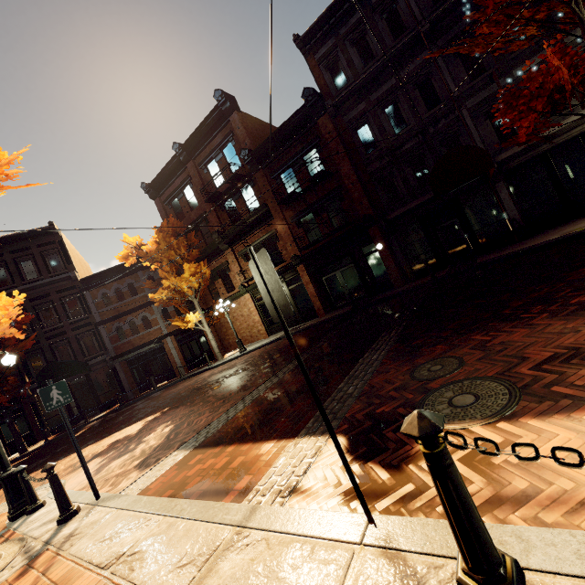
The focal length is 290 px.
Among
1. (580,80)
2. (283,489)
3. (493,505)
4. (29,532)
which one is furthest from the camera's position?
(580,80)

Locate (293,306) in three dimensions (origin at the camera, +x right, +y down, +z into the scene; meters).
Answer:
(0.09, 0.93, 19.23)

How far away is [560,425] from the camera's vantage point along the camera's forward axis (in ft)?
7.57

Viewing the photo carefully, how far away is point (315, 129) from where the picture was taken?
53.1 feet

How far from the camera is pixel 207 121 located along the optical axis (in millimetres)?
19312

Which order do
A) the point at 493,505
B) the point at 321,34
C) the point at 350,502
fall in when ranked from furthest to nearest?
the point at 321,34, the point at 350,502, the point at 493,505

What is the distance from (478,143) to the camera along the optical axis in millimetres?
12867

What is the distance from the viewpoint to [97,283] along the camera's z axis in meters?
22.2

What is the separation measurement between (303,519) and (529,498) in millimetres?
1565

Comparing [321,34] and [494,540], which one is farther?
[321,34]

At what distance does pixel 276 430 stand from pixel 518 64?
16272 millimetres

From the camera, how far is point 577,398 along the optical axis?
2506 millimetres

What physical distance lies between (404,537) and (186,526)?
2246 millimetres

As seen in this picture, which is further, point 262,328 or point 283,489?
point 262,328

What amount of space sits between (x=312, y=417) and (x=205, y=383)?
10.2 meters

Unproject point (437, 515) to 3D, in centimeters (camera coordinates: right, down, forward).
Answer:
(100, 154, 202)

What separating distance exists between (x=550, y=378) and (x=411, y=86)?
15.6 m

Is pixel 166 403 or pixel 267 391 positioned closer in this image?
pixel 267 391

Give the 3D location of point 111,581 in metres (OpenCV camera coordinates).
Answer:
(-1.64, 2.63, 2.65)

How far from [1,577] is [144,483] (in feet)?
5.66

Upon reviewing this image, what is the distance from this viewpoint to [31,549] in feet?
12.9

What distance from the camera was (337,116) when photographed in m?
15.8

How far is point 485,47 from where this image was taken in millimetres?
9664
